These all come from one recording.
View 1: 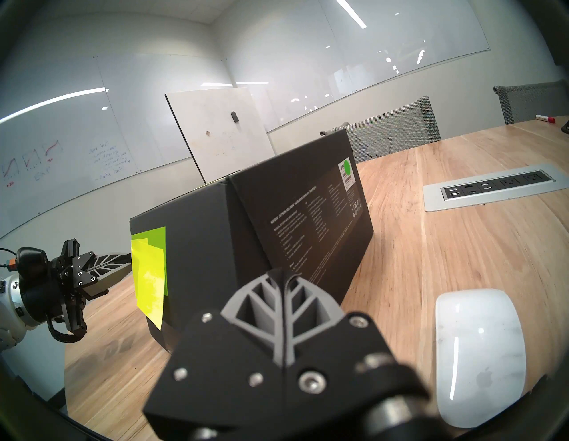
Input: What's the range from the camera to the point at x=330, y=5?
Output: It's about 1.96 m away.
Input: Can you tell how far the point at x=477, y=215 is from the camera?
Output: 0.24 m, roughly.
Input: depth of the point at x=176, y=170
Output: That's 2.10 m.
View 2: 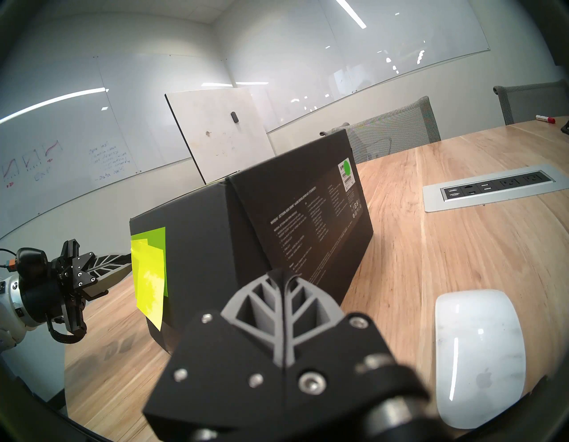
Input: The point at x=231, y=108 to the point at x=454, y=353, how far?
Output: About 2.78 m apart.
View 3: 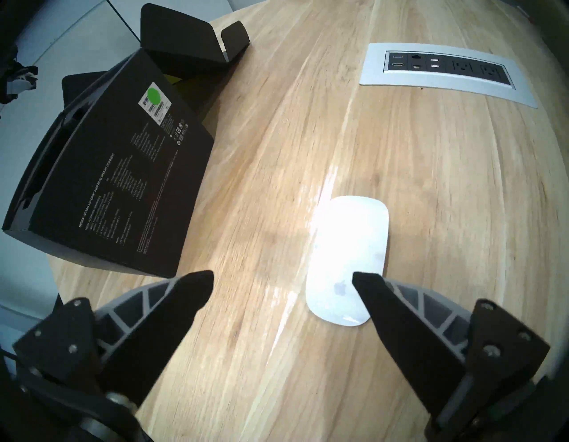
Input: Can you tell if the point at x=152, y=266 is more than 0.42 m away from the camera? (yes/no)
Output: No.
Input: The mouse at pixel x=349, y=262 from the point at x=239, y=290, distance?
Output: They're about 0.11 m apart.
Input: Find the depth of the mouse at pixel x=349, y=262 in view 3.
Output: 0.17 m from the camera.
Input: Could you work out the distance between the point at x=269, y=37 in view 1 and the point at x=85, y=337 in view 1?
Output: approx 3.23 m
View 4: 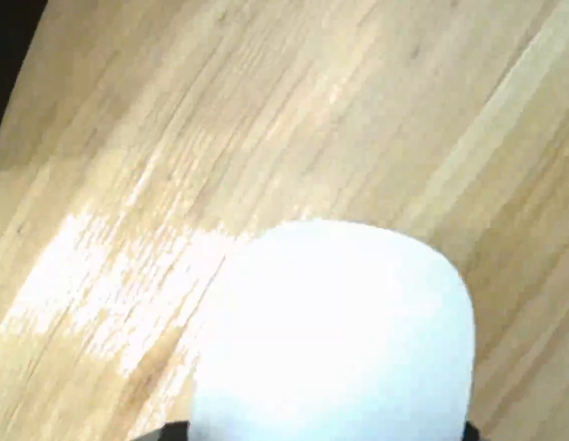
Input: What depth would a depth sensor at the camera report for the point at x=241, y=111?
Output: 0.17 m, roughly.
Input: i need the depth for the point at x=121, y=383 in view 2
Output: Its depth is about 0.20 m.
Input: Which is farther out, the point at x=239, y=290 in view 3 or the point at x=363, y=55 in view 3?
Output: The point at x=363, y=55 in view 3 is more distant.
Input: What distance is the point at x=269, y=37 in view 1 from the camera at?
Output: 2.44 m from the camera.
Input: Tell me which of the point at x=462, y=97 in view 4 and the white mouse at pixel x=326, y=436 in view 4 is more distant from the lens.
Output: That would be the point at x=462, y=97 in view 4.
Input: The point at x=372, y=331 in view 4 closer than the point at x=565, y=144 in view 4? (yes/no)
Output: Yes.
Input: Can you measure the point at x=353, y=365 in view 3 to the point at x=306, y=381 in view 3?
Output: Roughly 0.04 m in a straight line.
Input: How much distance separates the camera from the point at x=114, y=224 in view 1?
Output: Around 1.62 m.
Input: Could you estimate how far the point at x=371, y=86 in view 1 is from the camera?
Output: 2.18 m.
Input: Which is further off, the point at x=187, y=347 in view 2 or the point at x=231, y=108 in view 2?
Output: Probably the point at x=231, y=108 in view 2.
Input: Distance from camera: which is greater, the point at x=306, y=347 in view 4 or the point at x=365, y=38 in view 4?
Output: It's the point at x=365, y=38 in view 4.
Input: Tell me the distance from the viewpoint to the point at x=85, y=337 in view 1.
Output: 0.33 m or so.
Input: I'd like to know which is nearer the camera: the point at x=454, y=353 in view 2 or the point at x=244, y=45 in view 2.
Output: The closer one is the point at x=454, y=353 in view 2.
